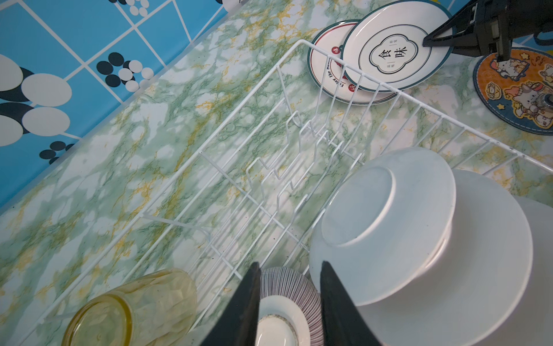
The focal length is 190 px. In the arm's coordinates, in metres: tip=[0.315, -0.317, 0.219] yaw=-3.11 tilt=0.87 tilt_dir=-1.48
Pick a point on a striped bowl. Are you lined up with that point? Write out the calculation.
Striped bowl: at (287, 287)
Spot straight below the gripper: (296, 257)
Error right in the picture ≈ -0.010 m
Error up in the picture ≈ -0.027 m
Picture right, in the arm's axes = (cos(yaw), sin(yaw)) = (cos(-3.11), sin(-3.11)) = (-1.000, -0.032)
Picture up, in the arm's axes = (-sin(yaw), cos(yaw)) = (0.032, -1.000)
Move = error right × picture right + error up × picture up = -0.010 × (-1.000, -0.032) + (-0.027) × (0.032, -1.000) = (0.009, 0.027) m
Goal = tip + move = (0.315, -0.317) + (0.009, 0.027) = (0.324, -0.290) m
Length of the move = √(0.009² + 0.027²) = 0.028 m
Lined up (within 0.02 m)? 0.028 ≥ 0.02, so no
